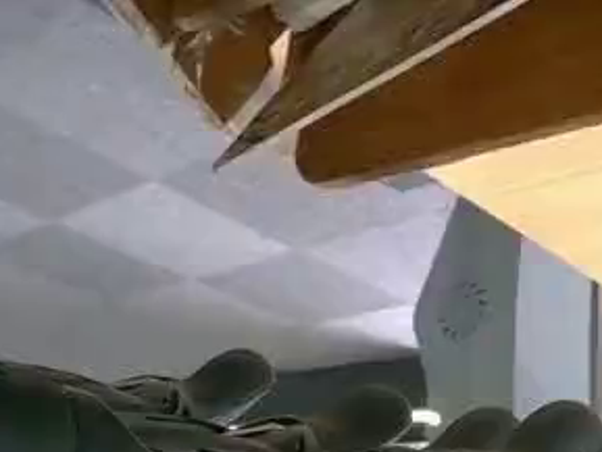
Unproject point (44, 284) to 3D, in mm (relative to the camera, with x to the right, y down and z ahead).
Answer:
(-930, 211, 3371)

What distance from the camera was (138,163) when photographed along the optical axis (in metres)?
2.301

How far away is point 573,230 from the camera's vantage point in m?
0.506

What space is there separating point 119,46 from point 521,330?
99.9cm

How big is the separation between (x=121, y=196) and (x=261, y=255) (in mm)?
473

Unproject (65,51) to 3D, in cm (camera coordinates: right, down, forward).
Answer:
(-47.5, -35.7, 185.9)

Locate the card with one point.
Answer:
(425, 9)

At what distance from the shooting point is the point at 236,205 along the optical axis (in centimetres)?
244.7

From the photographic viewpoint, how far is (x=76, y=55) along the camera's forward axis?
187.6cm

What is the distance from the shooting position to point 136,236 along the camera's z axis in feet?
9.123

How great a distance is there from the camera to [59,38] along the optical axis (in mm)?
1820

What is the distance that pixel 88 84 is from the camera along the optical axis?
197.5 centimetres

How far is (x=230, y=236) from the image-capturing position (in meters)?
2.663

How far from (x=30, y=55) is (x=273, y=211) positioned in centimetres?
80.2
